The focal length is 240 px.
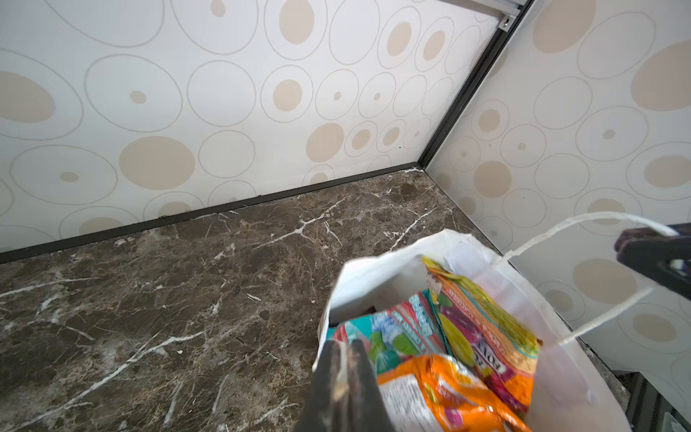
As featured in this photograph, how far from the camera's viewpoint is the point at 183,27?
306 mm

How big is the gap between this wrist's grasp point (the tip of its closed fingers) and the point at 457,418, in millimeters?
151

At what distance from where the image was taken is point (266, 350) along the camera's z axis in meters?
0.38

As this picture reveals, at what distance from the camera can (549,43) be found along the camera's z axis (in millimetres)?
554

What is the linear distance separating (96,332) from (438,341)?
17.50 inches

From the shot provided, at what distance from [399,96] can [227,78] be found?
0.40 m

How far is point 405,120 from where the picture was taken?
686 millimetres

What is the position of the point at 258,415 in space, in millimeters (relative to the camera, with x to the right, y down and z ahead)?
(-114, 254, 327)

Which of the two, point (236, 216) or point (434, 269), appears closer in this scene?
point (434, 269)

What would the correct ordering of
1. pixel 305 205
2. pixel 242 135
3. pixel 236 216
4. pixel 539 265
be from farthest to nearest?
pixel 539 265 → pixel 305 205 → pixel 236 216 → pixel 242 135

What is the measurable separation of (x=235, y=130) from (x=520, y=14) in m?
0.70

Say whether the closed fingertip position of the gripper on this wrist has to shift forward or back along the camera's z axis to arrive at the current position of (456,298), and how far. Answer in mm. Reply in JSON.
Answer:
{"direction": "forward", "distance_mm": 125}

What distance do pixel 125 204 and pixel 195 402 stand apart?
333mm

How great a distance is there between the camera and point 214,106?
39.6 cm

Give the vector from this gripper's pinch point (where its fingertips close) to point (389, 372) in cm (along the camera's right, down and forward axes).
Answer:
(4.2, 7.5, 11.3)

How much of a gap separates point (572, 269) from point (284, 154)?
767mm

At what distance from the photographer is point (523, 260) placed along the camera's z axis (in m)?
0.70

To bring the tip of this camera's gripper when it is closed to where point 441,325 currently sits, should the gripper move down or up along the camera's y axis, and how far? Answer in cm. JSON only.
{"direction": "down", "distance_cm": 4.5}

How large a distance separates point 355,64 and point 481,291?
0.44 meters

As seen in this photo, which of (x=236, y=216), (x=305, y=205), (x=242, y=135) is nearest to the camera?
(x=242, y=135)

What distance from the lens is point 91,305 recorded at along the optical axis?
13.74 inches

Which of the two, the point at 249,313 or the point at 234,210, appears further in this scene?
the point at 234,210

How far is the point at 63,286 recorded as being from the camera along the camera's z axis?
353 mm

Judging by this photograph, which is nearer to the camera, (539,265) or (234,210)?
(234,210)

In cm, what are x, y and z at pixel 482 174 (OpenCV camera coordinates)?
(42.9, -12.0, 74.0)

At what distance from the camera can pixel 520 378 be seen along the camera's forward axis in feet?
0.59

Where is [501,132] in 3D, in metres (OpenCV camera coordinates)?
(0.445, -0.218, 0.672)
